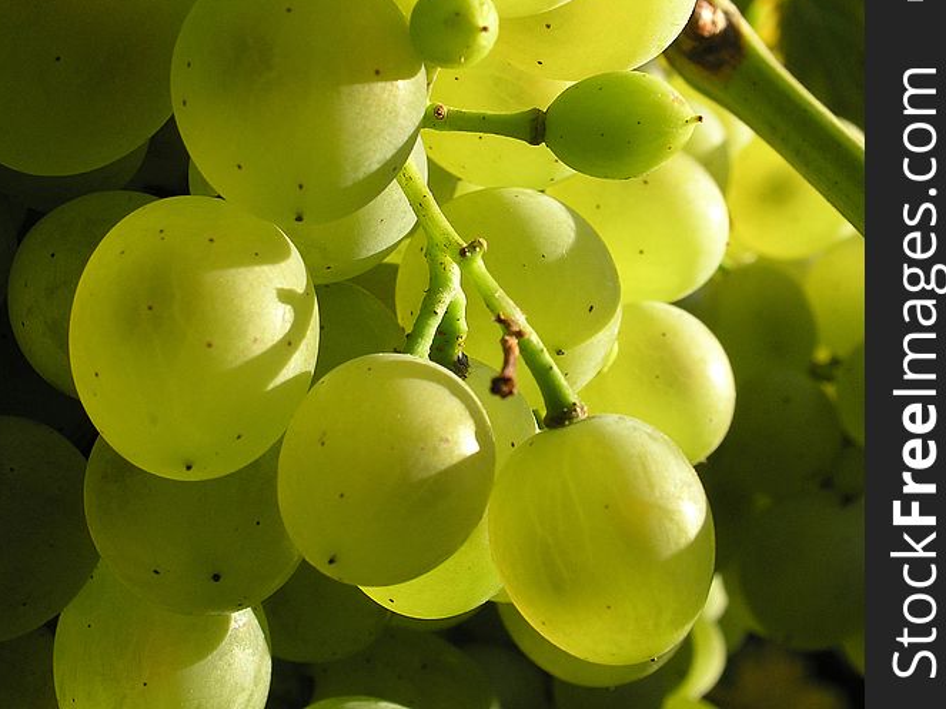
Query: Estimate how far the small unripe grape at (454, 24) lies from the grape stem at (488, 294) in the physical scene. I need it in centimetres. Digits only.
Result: 2.0
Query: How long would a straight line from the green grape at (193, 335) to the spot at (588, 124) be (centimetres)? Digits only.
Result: 3.2
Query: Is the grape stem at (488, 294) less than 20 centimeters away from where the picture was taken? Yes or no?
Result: yes
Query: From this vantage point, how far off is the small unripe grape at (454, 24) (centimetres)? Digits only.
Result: 12.0
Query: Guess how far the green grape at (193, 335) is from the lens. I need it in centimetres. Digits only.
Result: 12.2
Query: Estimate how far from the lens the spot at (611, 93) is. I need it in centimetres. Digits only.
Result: 13.1
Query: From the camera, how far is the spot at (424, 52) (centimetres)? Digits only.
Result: 12.3
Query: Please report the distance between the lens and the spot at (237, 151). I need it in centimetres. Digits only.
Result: 12.3
